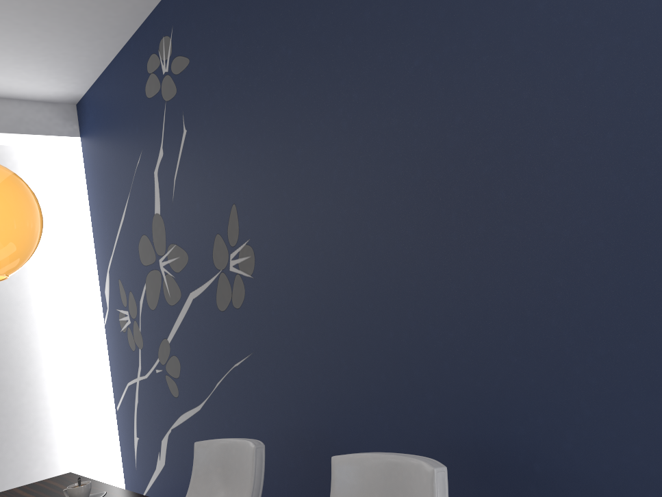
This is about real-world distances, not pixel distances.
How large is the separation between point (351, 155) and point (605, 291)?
4.03 feet

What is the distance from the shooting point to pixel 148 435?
4573 mm

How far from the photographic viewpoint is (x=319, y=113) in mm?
2794

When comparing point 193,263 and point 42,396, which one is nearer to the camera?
point 193,263

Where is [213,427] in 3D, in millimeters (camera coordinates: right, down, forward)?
(-726, 1111, 3763)

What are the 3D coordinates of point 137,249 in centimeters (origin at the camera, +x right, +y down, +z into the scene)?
(-143, 1, 451)

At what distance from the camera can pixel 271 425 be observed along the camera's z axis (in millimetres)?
3261

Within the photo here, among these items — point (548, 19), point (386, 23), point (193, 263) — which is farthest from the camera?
point (193, 263)

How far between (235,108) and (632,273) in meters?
2.29

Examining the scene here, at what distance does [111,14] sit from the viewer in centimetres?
404

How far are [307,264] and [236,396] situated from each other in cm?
107

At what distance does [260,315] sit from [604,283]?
1909 millimetres

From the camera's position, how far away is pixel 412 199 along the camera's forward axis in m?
2.39

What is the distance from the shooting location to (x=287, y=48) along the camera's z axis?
116 inches

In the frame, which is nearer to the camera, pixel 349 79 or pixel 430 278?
pixel 430 278

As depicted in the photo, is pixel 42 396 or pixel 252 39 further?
pixel 42 396

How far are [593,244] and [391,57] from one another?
1.10 meters

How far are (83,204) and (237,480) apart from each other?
12.0 feet

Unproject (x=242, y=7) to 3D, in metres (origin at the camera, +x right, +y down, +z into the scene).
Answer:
(-0.47, -1.28, 3.24)

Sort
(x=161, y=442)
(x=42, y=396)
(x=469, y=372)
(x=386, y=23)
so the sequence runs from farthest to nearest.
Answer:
(x=42, y=396) → (x=161, y=442) → (x=386, y=23) → (x=469, y=372)

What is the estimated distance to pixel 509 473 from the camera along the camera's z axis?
211 cm

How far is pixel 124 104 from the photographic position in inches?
179

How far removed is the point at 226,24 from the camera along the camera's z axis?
3370 millimetres
